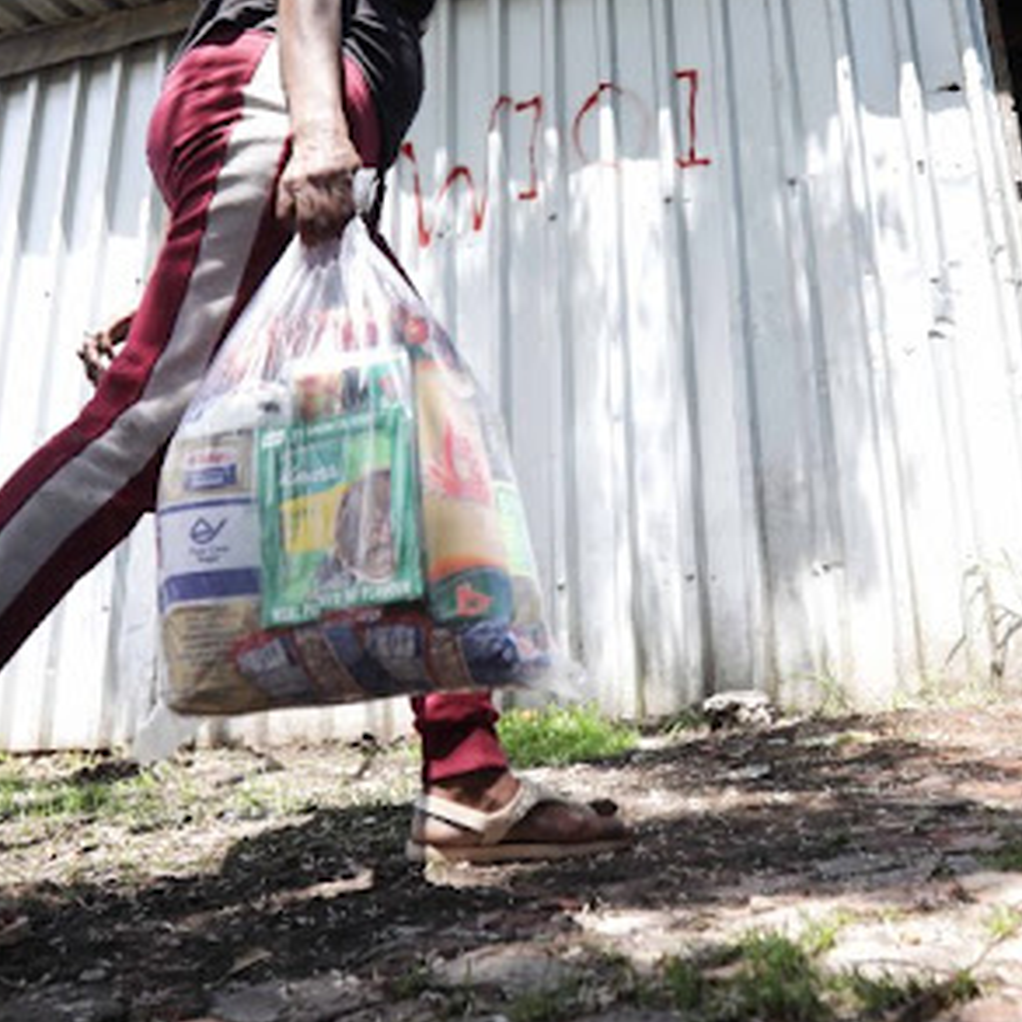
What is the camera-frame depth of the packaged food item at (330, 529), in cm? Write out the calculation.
Edge pixels: (340, 414), (340, 614)
Actual span parallel to the image plane ≈ 26.4 cm
Span in pixels = 614 - 414 = 200 px
Focal length ≈ 1210 px
Distance = focal length * actual span / span in pixels = 1210 * 26.4 / 200 = 159.7 cm
